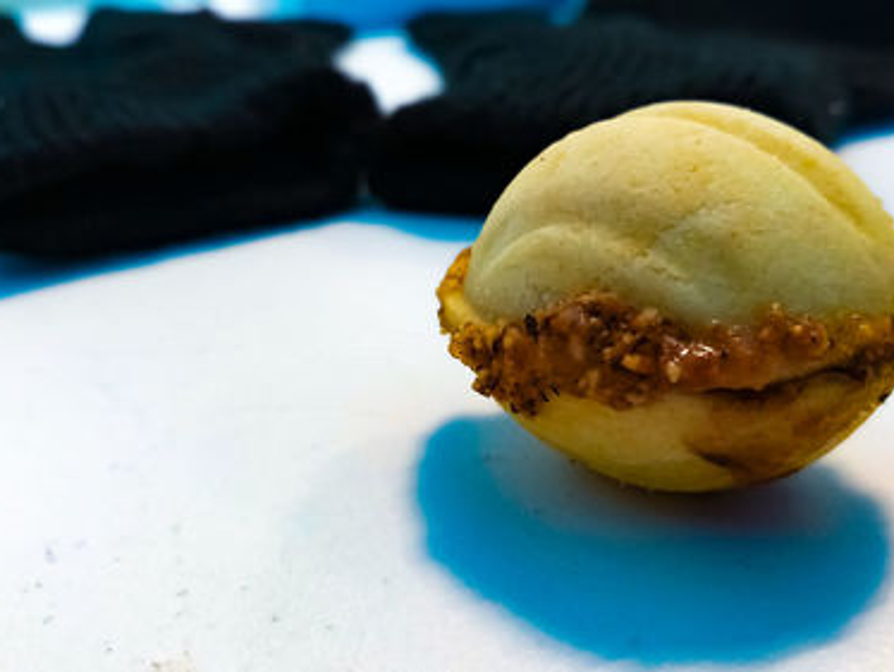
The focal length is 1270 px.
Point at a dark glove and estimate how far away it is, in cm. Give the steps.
Position in the image: (572, 94)
Endpoints: (386, 127), (821, 56)
Size in the image = √((821 - 386)² + (127 - 56)²) = 441 px
Physical size ≈ 8.5 cm
Distance from the camera = focal length × physical size / size in the image = 1270 × 8.5 / 441 = 24.5 cm
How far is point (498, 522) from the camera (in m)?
0.14
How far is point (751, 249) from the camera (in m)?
0.12
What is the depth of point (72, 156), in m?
0.22
